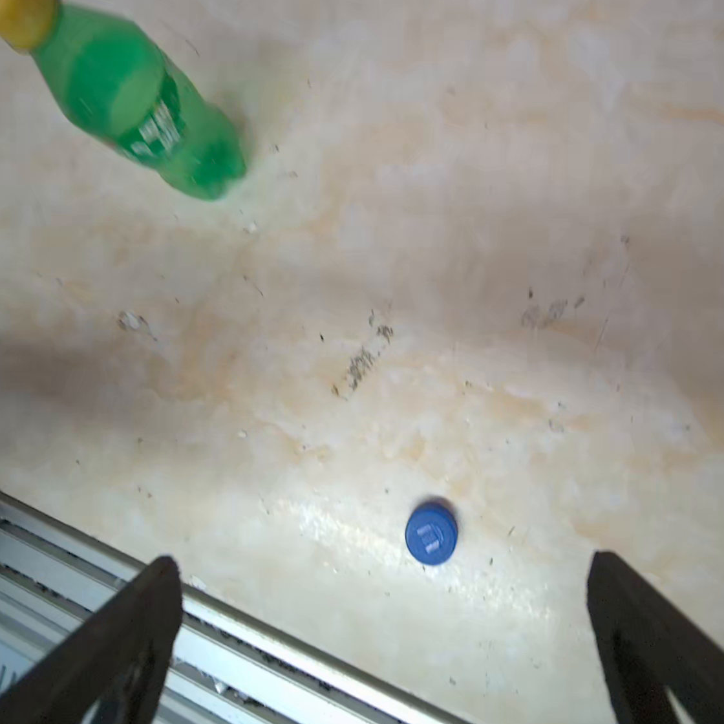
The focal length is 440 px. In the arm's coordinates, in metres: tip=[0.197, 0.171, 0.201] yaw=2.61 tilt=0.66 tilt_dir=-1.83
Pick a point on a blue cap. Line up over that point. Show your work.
Blue cap: at (431, 534)
Spot straight below the gripper: (448, 476)
Offset right in the image ~ -0.010 m
Offset up in the image ~ -0.030 m
Image right, in the arm's axes = (cos(yaw), sin(yaw)) = (cos(2.61), sin(2.61)) = (-0.862, 0.507)
Image up, in the arm's axes = (-sin(yaw), cos(yaw)) = (-0.507, -0.862)
Move = offset right * image right + offset up * image up = -0.010 * (-0.862, 0.507) + (-0.030) * (-0.507, -0.862) = (0.024, 0.021) m
Target = tip + move = (0.197, 0.171) + (0.024, 0.021) = (0.221, 0.192) m
Length of the move = sqrt(0.024**2 + 0.021**2) = 0.032 m
Lined up before the move (within 0.02 m)? 0.032 >= 0.02, so no
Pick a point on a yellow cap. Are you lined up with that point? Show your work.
Yellow cap: at (13, 1)
Spot straight below the gripper: (448, 476)
Offset right in the image ~ -0.171 m
Offset up in the image ~ 0.198 m
Image right, in the arm's axes = (cos(yaw), sin(yaw)) = (cos(2.61), sin(2.61)) = (-0.862, 0.507)
Image up, in the arm's axes = (-sin(yaw), cos(yaw)) = (-0.507, -0.862)
Move = offset right * image right + offset up * image up = -0.171 * (-0.862, 0.507) + 0.198 * (-0.507, -0.862) = (0.047, -0.257) m
Target = tip + move = (0.197, 0.171) + (0.047, -0.257) = (0.244, -0.086) m
Length of the move = sqrt(0.047**2 + (-0.257)**2) = 0.261 m
Lined up (within 0.02 m)? 0.261 >= 0.02, so no
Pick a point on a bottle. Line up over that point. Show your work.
Bottle: at (125, 95)
Spot straight below the gripper: (448, 476)
Offset right in the image ~ -0.162 m
Offset up in the image ~ 0.193 m
Image right, in the arm's axes = (cos(yaw), sin(yaw)) = (cos(2.61), sin(2.61)) = (-0.862, 0.507)
Image up, in the arm's axes = (-sin(yaw), cos(yaw)) = (-0.507, -0.862)
Move = offset right * image right + offset up * image up = -0.162 * (-0.862, 0.507) + 0.193 * (-0.507, -0.862) = (0.042, -0.248) m
Target = tip + move = (0.197, 0.171) + (0.042, -0.248) = (0.239, -0.077) m
Length of the move = sqrt(0.042**2 + (-0.248)**2) = 0.252 m
Lined up before the move (within 0.02 m)? 0.252 >= 0.02, so no
